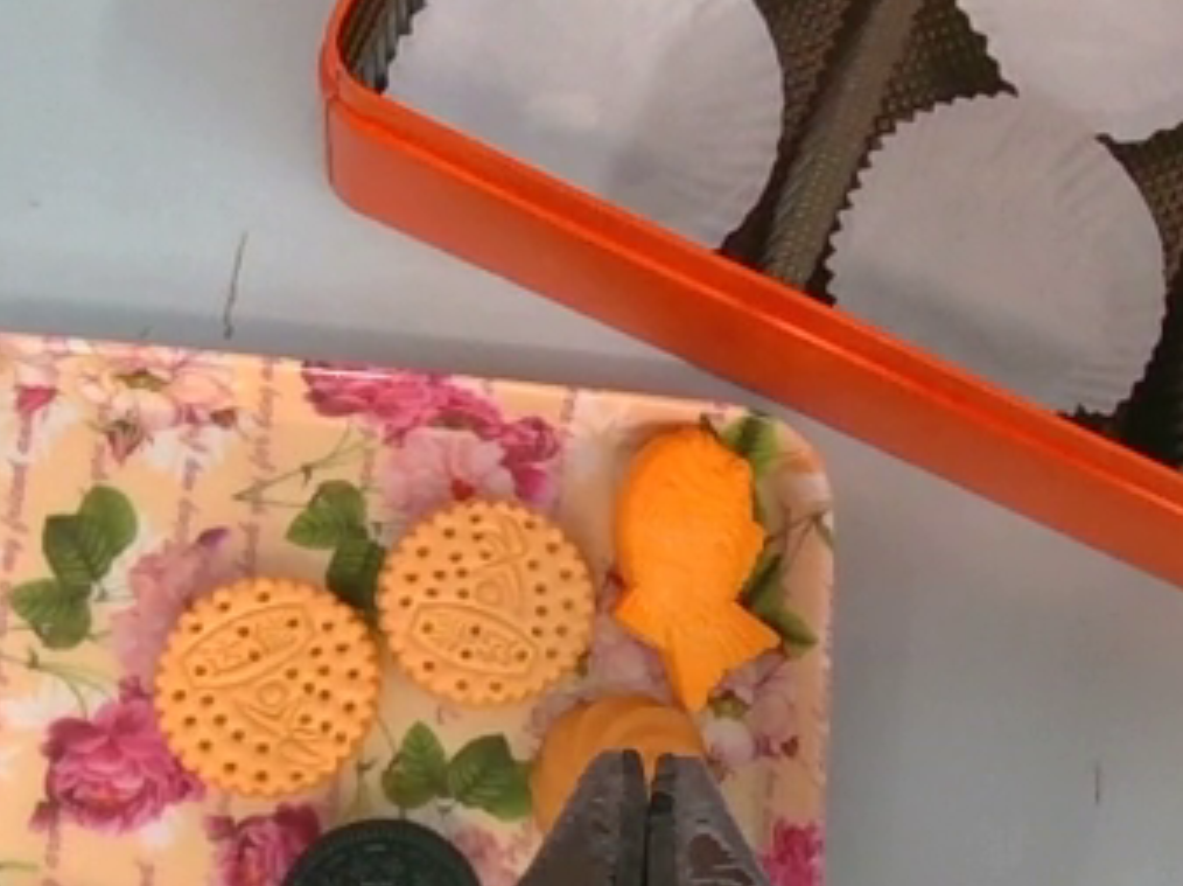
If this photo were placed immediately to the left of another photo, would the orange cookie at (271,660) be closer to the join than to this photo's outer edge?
no
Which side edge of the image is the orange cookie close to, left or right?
left
